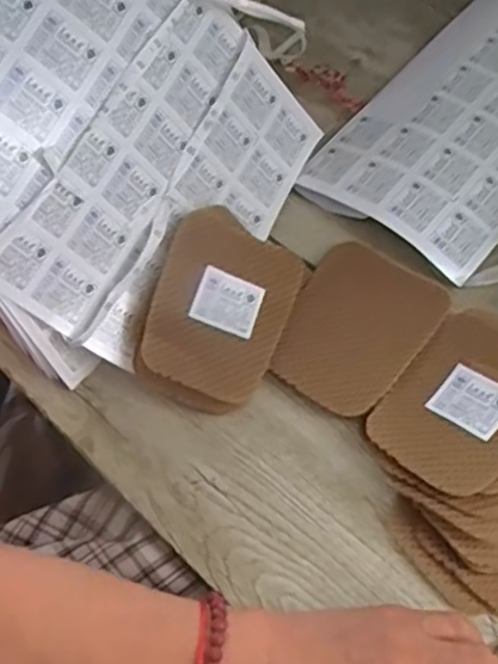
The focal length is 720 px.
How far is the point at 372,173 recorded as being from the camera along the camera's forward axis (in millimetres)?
583

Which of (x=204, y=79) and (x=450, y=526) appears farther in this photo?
(x=204, y=79)

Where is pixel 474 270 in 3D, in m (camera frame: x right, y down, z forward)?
(0.171, -0.047, 0.556)

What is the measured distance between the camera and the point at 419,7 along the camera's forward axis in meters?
0.72

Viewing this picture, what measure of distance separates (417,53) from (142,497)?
1.579 ft

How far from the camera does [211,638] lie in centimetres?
38.1

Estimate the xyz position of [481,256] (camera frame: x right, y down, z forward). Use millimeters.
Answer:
(178, -59, 560)

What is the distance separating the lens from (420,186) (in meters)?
0.57

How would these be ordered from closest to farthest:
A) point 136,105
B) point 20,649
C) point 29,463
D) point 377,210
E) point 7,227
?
1. point 20,649
2. point 7,227
3. point 136,105
4. point 377,210
5. point 29,463

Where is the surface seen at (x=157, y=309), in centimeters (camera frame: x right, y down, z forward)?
(-6.4, -1.6, 49.3)

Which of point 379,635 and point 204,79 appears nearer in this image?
point 379,635

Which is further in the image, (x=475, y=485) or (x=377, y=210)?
(x=377, y=210)

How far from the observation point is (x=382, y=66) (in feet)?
2.24

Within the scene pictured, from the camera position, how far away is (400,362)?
19.97 inches

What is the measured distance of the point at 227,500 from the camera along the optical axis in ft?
1.56

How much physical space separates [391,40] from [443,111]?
0.14m

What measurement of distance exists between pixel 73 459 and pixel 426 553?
1.430 feet

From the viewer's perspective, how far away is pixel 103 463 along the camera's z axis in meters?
0.49

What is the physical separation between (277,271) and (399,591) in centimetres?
23.0

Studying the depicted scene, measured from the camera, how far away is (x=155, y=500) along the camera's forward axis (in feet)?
1.56

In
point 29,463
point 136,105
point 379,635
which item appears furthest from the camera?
point 29,463

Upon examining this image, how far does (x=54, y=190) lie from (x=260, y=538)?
25.6 cm

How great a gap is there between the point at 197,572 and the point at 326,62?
478mm
